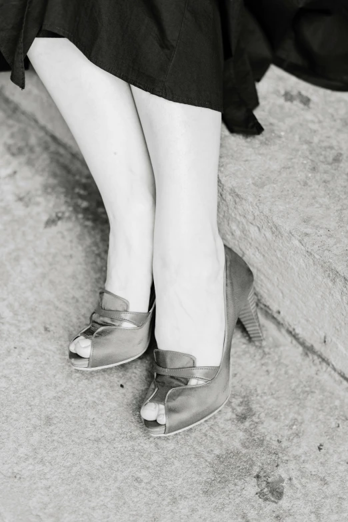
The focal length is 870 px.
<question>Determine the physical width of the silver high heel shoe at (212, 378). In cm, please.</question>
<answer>~8.9 cm</answer>
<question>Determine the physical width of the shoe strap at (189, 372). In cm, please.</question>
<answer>~1.2 cm</answer>
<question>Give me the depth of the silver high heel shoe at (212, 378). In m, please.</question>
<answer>~0.990 m</answer>
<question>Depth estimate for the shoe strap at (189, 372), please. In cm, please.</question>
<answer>~98.2 cm</answer>
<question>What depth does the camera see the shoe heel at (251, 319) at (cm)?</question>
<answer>~109.2 cm</answer>
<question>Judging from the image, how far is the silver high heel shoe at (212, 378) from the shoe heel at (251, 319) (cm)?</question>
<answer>~13.0 cm</answer>
